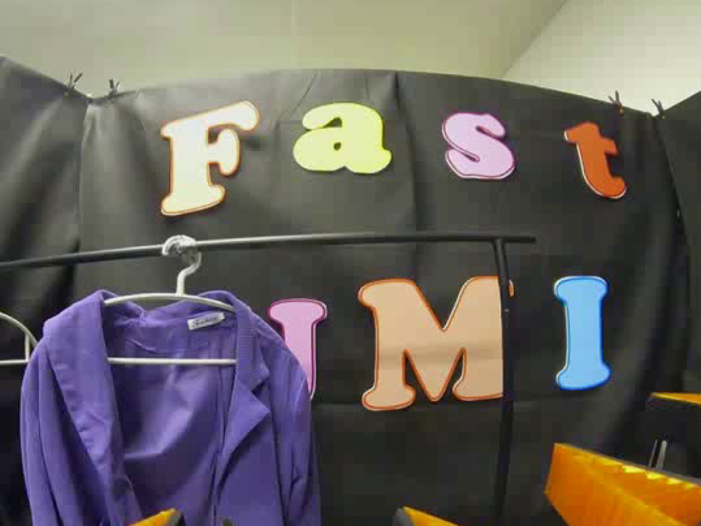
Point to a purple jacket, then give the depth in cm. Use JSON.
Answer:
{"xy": [168, 461], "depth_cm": 44.0}

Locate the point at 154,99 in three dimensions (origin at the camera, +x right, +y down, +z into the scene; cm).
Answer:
(-53.6, -56.1, 102.5)

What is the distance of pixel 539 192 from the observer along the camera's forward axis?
3.039ft

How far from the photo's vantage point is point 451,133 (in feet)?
3.159

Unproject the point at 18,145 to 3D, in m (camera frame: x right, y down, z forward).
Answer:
(-0.760, -0.364, 0.724)

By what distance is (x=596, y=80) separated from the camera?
118.8cm

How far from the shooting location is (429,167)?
93.3 cm

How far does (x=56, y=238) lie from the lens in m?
0.822

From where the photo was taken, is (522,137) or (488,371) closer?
(488,371)

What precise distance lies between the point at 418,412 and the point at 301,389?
0.335m

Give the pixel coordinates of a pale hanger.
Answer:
(172, 300)

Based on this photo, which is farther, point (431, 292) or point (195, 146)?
point (195, 146)

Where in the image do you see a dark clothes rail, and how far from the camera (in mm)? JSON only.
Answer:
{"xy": [265, 241], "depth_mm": 537}

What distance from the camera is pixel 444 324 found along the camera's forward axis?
0.833 m

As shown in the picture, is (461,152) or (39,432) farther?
(461,152)

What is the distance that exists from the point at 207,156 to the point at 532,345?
90.1 centimetres

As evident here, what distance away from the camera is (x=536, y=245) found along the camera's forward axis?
889mm

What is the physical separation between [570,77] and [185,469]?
73.63 inches

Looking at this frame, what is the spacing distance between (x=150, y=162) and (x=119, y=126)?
20.7 centimetres

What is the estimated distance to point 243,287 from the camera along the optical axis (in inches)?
33.89
